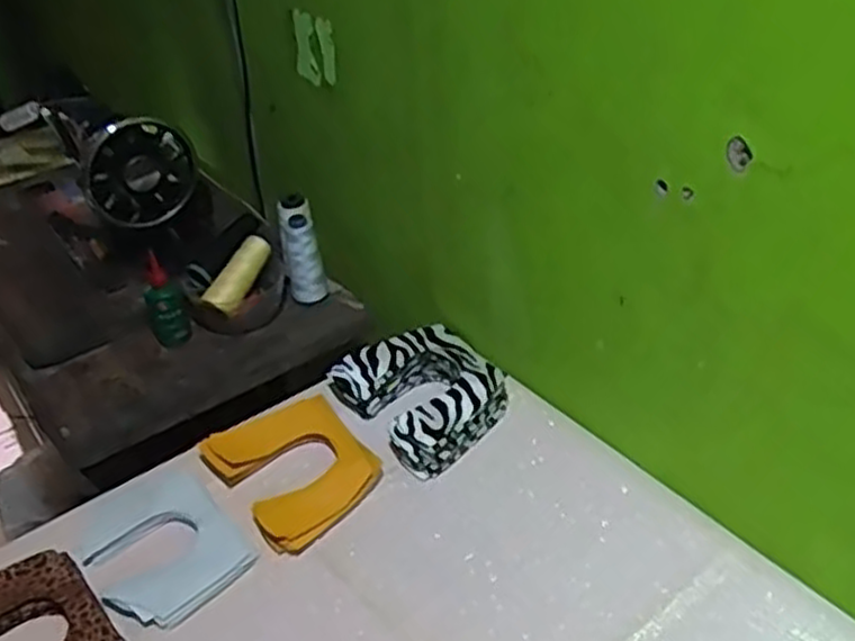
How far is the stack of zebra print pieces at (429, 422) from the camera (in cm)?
86.4
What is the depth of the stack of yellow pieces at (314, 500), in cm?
80.2
